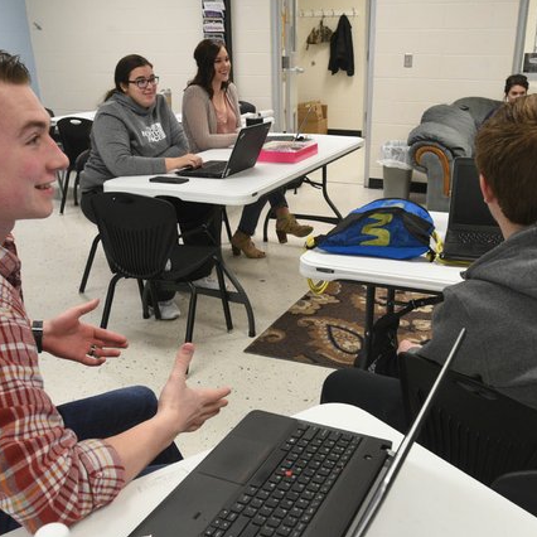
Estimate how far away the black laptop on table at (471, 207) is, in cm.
201.4
